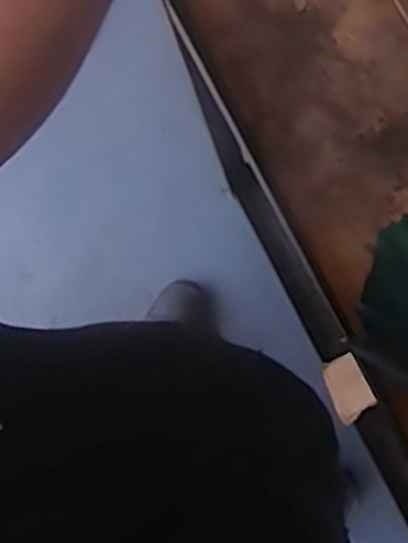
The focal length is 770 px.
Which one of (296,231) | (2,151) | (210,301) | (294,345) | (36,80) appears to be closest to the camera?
(36,80)

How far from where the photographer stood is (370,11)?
29.81 inches

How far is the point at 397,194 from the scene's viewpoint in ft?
2.36

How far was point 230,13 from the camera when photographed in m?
0.78

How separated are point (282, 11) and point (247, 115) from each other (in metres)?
0.12

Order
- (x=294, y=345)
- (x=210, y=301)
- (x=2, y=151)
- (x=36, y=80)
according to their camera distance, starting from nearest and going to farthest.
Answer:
(x=36, y=80), (x=2, y=151), (x=294, y=345), (x=210, y=301)

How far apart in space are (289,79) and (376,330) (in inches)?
10.51

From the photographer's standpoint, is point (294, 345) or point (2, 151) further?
point (294, 345)

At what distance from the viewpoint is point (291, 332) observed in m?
1.40

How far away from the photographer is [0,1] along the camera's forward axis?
279mm

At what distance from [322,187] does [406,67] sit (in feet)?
0.50

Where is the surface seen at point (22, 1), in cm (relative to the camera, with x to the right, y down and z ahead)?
(-6.5, -9.7, 27.8)

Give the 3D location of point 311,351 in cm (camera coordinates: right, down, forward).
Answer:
(19.0, 13.9, 134.4)

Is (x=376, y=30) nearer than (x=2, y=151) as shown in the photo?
No

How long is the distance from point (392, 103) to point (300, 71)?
3.82 inches

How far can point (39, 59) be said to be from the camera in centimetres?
32.5

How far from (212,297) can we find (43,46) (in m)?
1.28

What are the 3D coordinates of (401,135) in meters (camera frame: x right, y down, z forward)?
(0.193, -0.133, 0.728)

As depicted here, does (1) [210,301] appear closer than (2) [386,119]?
No

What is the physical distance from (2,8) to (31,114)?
9.0cm

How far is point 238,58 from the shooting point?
0.77 meters

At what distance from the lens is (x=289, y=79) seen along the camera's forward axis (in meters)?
0.76

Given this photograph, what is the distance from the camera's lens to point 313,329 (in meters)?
1.37
